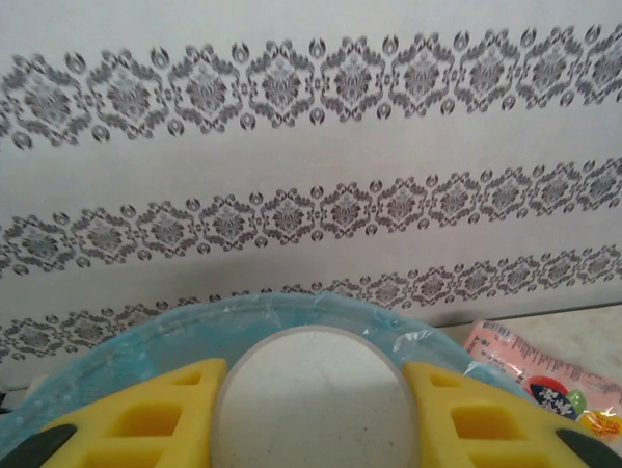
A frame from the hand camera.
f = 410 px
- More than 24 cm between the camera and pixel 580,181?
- yes
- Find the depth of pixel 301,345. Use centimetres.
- Somewhere near 8.4 cm.
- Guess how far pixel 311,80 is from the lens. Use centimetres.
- I'd say 33.2 cm.
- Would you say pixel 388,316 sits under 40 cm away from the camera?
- yes
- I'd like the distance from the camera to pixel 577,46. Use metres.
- About 0.350 m from the camera.
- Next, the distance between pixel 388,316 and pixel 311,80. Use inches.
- The distance is about 8.1 in.
